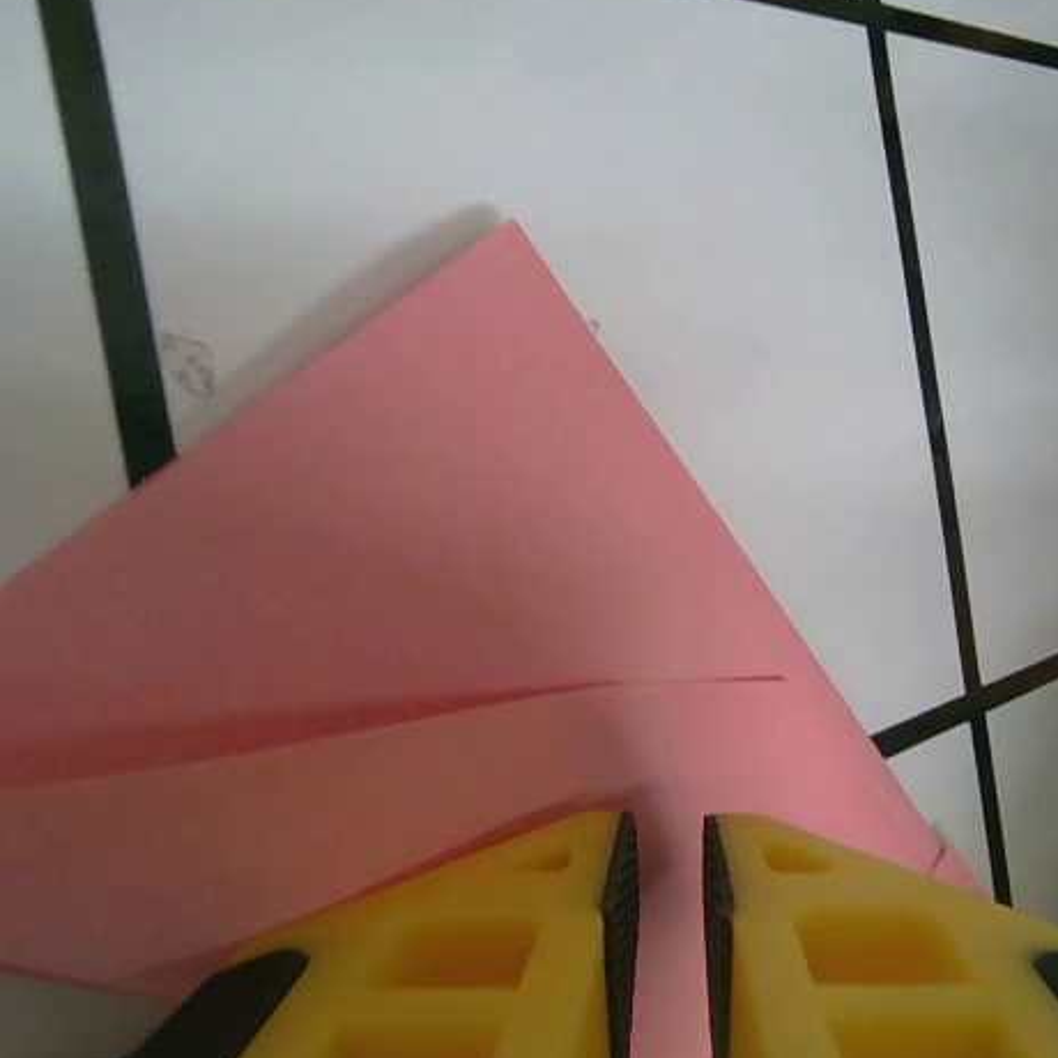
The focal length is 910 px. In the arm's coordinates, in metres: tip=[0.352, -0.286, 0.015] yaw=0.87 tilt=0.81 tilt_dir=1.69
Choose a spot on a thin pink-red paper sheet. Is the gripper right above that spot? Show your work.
Thin pink-red paper sheet: at (433, 610)
Where the gripper would land: (637, 842)
Error right in the image ≈ -0.023 m
Error up in the image ≈ 0.025 m
Image right, in the arm's axes = (cos(yaw), sin(yaw)) = (cos(0.87), sin(0.87)) = (0.645, 0.764)
Image up, in the arm's axes = (-sin(yaw), cos(yaw)) = (-0.764, 0.645)
Move = error right × image right + error up × image up = -0.023 × (0.645, 0.764) + 0.025 × (-0.764, 0.645) = (-0.034, -0.001) m
Target = tip + move = (0.352, -0.286) + (-0.034, -0.001) = (0.318, -0.287) m
Distance to move = √((-0.034)² + (-0.001)²) = 0.034 m
Lined up (within 0.02 m)? 0.034 ≥ 0.02, so no
